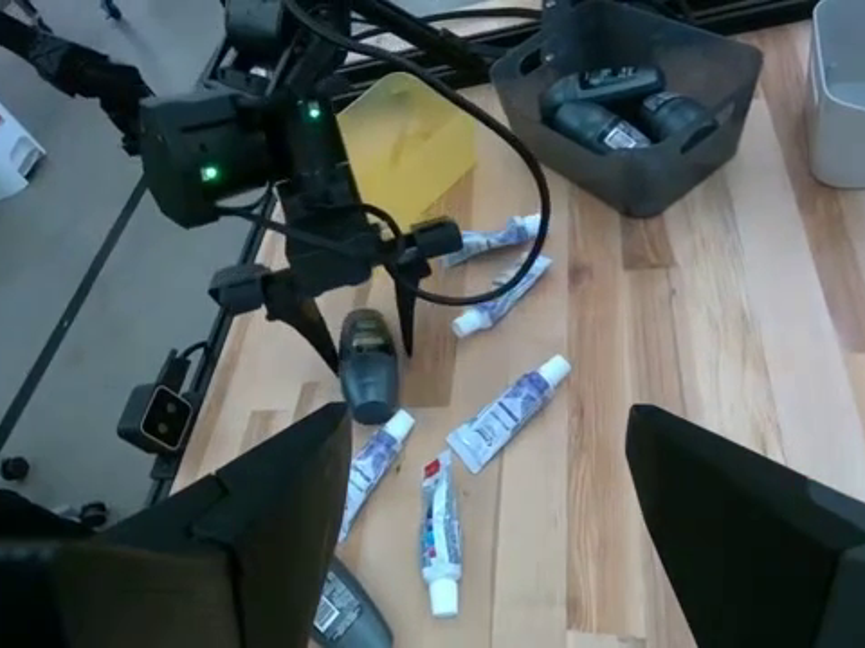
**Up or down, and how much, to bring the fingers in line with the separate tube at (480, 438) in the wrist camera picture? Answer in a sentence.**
Measured in the wrist cam image, the separate tube at (480, 438)'s vertical distance from the end effector's aim line is 0.164 meters down.

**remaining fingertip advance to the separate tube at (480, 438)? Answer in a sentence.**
The remaining forward travel before the fingers are even with the separate tube at (480, 438) is 0.267 meters.

